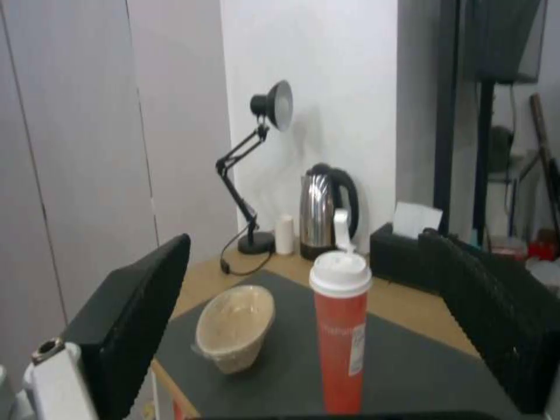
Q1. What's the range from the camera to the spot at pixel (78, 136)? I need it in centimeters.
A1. 115.7 centimeters

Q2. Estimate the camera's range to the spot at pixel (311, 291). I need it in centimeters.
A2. 78.9 centimeters

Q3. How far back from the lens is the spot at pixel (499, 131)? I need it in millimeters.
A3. 1556 millimeters

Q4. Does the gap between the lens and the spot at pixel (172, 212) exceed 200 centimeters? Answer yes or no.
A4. no

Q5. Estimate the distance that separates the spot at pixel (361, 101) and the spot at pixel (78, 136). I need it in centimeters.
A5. 112.0 centimeters

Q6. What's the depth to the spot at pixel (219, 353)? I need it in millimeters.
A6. 476 millimeters

